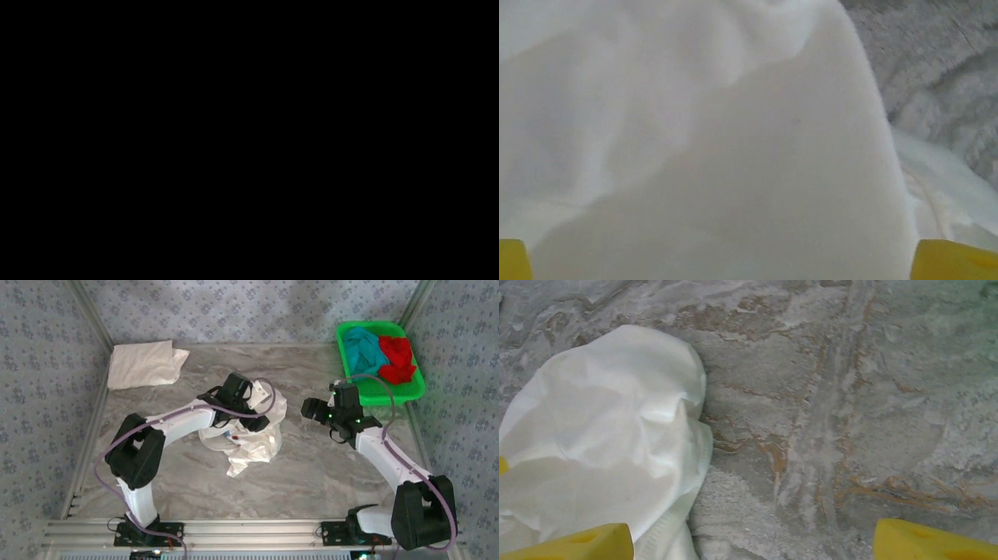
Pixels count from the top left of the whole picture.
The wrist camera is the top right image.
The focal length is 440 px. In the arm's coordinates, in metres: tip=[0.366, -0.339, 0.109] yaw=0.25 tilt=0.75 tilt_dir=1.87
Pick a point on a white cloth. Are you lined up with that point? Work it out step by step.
White cloth: at (687, 145)
Spot straight below the gripper: (727, 255)
Error right in the picture ≈ -0.014 m
Error up in the picture ≈ 0.038 m
Picture right, in the arm's axes = (cos(yaw), sin(yaw)) = (cos(0.25), sin(0.25)) = (0.969, 0.247)
Picture up, in the arm's axes = (-sin(yaw), cos(yaw)) = (-0.247, 0.969)
Move = error right × picture right + error up × picture up = -0.014 × (0.969, 0.247) + 0.038 × (-0.247, 0.969) = (-0.023, 0.033) m
New position = tip + move = (0.366, -0.339) + (-0.023, 0.033) = (0.343, -0.306) m
Length of the move = √((-0.023)² + 0.033²) = 0.040 m
Lined up (within 0.02 m)? 0.040 ≥ 0.02, so no
